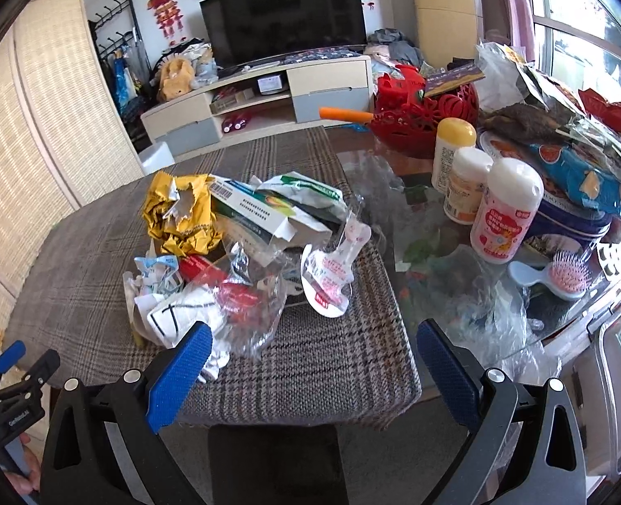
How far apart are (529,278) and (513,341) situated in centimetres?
7.2

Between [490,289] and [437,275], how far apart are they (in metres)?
0.073

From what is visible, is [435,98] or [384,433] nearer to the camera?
[435,98]

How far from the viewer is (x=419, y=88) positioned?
326 mm

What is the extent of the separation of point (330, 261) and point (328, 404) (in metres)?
0.115

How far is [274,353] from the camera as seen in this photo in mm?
203

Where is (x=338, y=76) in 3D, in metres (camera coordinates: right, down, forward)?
(0.157, -1.003, 1.185)

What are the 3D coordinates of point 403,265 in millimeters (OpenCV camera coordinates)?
(133, 18, 347)

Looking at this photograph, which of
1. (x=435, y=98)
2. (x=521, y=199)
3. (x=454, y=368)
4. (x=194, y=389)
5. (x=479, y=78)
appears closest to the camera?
(x=454, y=368)

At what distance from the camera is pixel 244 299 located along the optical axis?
0.635 feet

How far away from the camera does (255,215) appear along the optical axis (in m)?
0.243

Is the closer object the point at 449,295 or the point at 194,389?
the point at 194,389

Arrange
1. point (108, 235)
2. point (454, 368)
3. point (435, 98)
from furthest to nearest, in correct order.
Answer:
point (108, 235) → point (435, 98) → point (454, 368)

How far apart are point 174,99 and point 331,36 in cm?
112.0

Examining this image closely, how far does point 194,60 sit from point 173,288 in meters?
1.748

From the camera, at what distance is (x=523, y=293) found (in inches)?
8.34

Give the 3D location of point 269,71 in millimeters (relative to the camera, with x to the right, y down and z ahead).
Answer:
(-235, -1037, 1165)

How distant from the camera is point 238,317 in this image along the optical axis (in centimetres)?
18.8

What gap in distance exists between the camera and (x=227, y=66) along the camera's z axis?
136.8 cm

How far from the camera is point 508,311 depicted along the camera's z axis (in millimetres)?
222

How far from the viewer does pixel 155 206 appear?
0.215 metres

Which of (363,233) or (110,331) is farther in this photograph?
(110,331)

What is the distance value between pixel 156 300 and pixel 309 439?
0.842 ft
